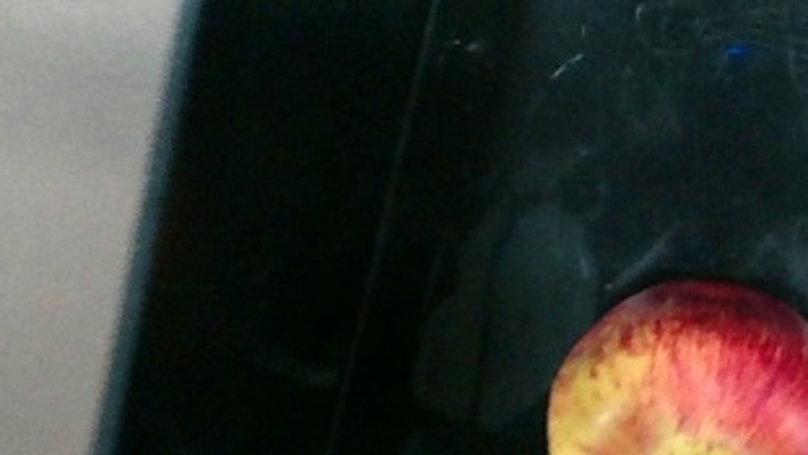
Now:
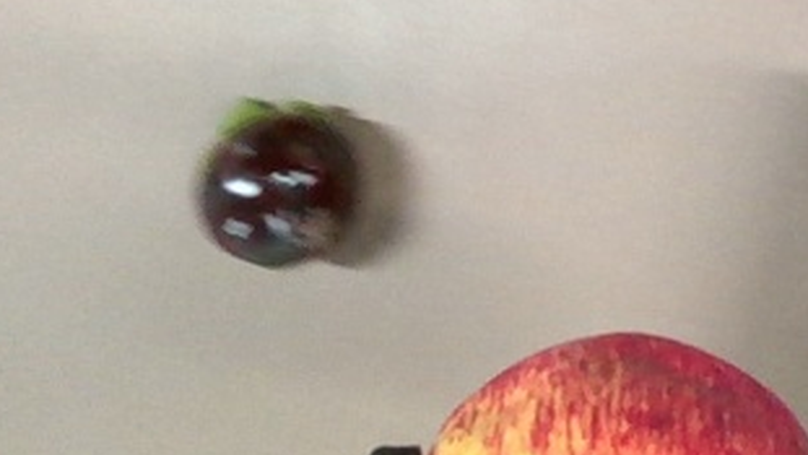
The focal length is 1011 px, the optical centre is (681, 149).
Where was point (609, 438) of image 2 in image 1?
moved
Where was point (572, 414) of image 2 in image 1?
moved
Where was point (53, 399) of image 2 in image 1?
out of view
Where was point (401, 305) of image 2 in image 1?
out of view
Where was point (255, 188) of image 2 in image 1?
out of view
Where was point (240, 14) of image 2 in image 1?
out of view
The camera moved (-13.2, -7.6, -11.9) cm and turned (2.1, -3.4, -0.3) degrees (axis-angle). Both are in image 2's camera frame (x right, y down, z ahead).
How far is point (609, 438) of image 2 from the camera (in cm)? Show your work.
Match in image 1: it moved, so can't triangulate
Depth by eye ≈ 13.9 cm
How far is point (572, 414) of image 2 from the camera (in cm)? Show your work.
Match in image 1: it moved, so can't triangulate
Depth by eye ≈ 14.2 cm
